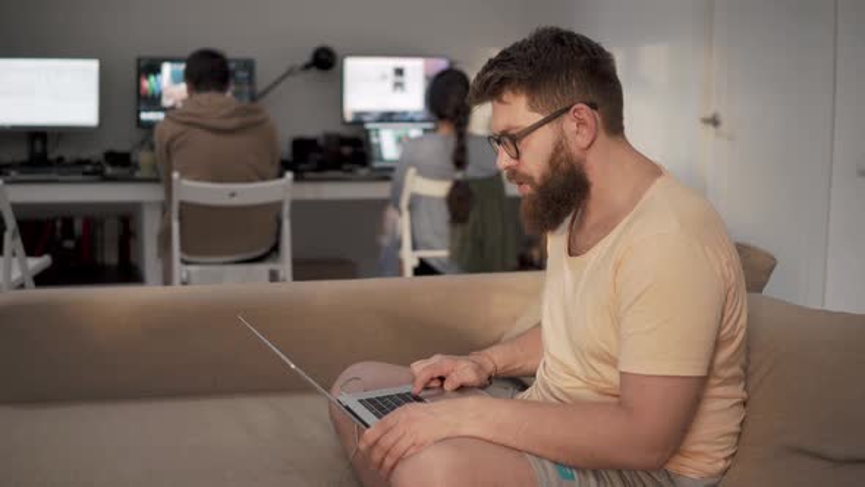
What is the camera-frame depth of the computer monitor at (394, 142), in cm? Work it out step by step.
Edges: (364, 128), (432, 128)
True span across the view ~ 33.6 cm
Span in the image = 432 - 364 = 68 px
Focal length ~ 1060 px
Depth = focal length * true span / span in the image = 1060 * 33.6 / 68 = 523.8 cm
